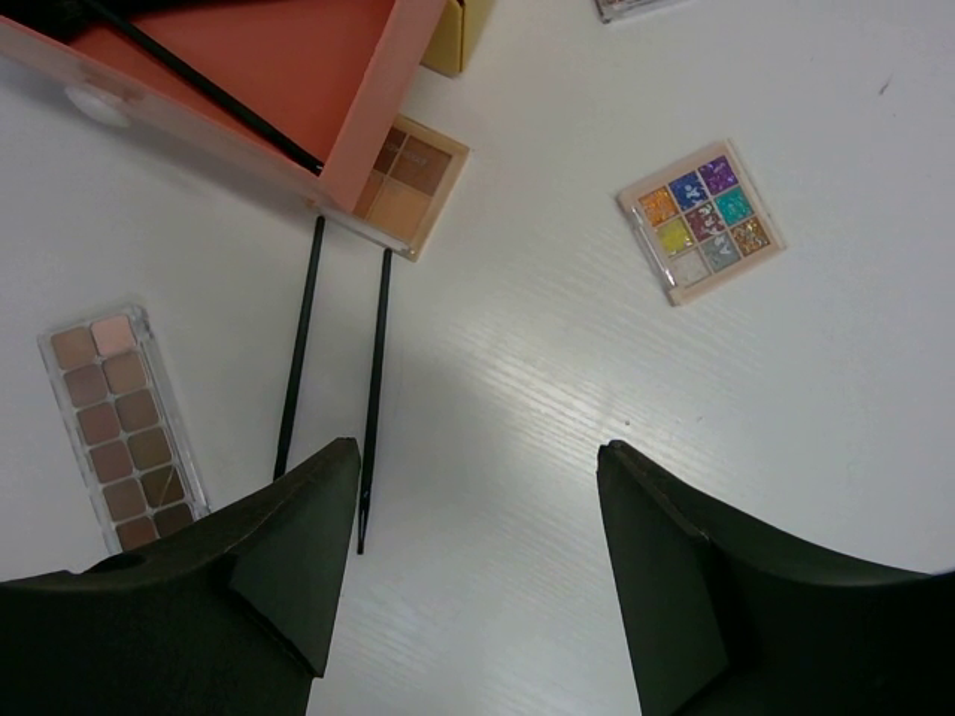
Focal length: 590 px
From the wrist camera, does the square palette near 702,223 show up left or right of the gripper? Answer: I'd say right.
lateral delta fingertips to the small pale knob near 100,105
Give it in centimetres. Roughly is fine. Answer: Estimate: 13 cm to the left.
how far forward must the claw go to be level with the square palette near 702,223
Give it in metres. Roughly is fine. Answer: It's 0.19 m.
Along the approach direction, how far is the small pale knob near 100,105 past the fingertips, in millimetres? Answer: About 125 mm, forward only.
